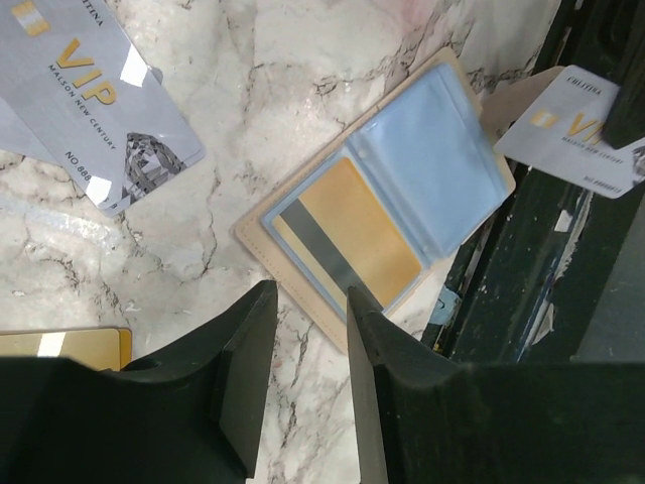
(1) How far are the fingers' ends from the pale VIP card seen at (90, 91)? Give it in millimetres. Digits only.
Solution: 128
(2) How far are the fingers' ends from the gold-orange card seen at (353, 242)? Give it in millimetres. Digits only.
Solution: 75
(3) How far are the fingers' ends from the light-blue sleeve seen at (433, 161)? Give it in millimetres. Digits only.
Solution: 124
